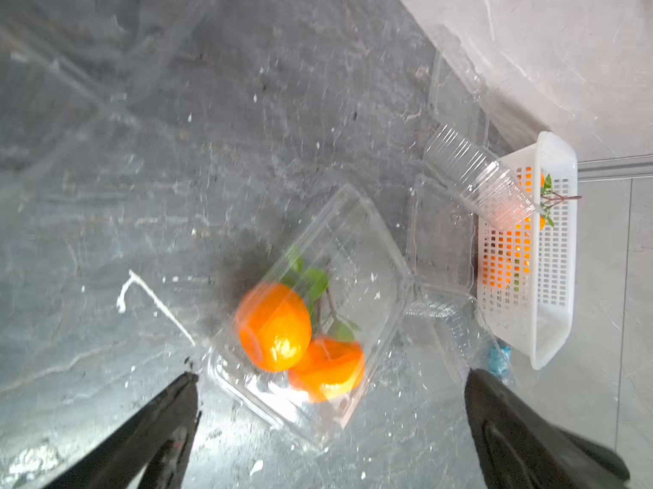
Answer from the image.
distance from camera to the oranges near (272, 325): 20.4 cm.
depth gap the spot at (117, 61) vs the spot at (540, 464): 11.7 cm.
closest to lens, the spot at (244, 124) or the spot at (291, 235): The spot at (244, 124).
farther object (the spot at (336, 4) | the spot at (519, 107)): The spot at (519, 107).
